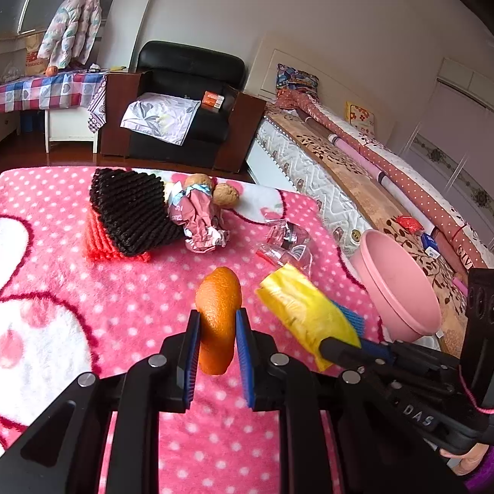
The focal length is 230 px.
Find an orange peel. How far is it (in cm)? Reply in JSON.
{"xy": [219, 300], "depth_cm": 12.2}
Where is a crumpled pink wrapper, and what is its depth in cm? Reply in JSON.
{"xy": [200, 217], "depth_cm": 23.0}
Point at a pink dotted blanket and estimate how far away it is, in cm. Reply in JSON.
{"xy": [50, 274], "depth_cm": 17.2}
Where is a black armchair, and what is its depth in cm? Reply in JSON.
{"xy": [209, 127], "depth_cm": 118.6}
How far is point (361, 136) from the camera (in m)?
0.873
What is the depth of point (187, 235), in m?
0.227
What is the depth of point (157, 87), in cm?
125.8
